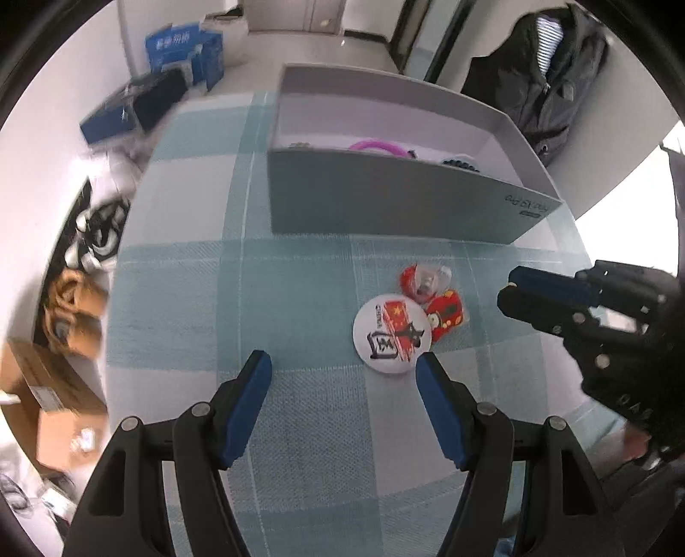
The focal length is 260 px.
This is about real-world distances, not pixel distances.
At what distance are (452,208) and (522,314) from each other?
70mm

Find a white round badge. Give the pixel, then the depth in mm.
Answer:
(391, 334), 131 mm

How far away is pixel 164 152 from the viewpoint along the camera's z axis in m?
0.151

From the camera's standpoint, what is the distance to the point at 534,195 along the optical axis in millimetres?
117

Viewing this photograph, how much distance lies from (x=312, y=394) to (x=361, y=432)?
3.1 centimetres

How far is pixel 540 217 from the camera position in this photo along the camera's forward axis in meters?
0.140

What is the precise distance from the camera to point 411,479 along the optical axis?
0.366ft

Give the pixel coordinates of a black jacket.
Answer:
(543, 77)

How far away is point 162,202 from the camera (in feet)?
0.449

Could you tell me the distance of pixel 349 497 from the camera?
0.103 meters

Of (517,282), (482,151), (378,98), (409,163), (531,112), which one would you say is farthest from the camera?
(531,112)

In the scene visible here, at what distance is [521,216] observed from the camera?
5.48 inches

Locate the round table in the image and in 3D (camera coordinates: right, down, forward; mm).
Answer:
(179, 274), at (-89, -10, 125)

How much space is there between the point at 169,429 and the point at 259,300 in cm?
7.9

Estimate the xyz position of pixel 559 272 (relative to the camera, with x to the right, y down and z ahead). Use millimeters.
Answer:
(203, -19, 185)

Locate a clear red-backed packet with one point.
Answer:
(424, 278)

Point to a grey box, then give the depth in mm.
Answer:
(385,206), 129 mm

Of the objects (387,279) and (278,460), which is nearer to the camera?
(278,460)

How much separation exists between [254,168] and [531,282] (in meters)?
0.187

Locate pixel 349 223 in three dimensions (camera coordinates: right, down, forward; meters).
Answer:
(0.004, -0.038, 0.142)

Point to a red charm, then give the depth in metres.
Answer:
(445, 315), 0.130 metres

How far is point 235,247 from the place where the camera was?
13.7 cm

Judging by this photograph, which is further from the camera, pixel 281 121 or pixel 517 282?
pixel 281 121
